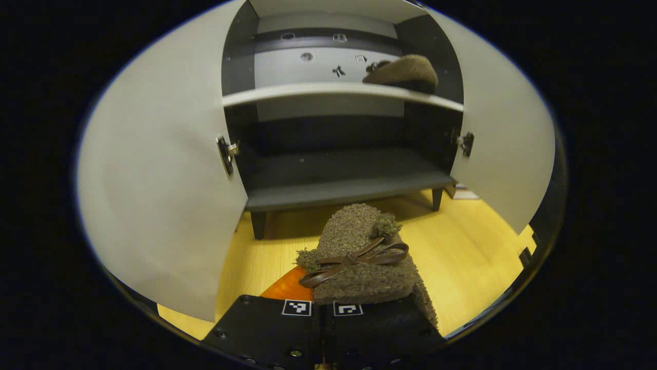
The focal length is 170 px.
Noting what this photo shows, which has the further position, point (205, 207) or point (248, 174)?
point (248, 174)

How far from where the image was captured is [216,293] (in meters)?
0.132

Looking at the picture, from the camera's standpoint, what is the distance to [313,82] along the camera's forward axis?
0.406m

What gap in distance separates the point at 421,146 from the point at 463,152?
15.8 centimetres

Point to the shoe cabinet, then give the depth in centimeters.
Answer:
[354,180], 34.5 centimeters

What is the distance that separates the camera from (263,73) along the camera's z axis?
0.355m

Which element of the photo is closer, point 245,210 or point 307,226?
point 245,210

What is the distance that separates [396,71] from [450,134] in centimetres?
20.1

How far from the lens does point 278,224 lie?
1.260 feet

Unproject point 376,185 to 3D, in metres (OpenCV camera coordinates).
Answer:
(0.097, -0.003, 0.318)

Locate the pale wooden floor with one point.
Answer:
[462,246]

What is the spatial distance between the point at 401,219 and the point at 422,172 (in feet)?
0.457

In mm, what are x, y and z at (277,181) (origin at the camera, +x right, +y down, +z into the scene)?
(-115, -14, 359)

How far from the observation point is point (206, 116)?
0.148 meters

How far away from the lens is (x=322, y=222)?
1.268 feet

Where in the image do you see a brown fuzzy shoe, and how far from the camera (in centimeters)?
(406, 72), 18.3 centimeters

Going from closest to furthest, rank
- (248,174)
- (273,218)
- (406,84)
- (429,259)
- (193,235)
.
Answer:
(193,235) → (406,84) → (429,259) → (248,174) → (273,218)

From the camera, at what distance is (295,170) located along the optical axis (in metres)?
0.396

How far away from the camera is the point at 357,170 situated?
37.8cm

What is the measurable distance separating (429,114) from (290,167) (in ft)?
1.308
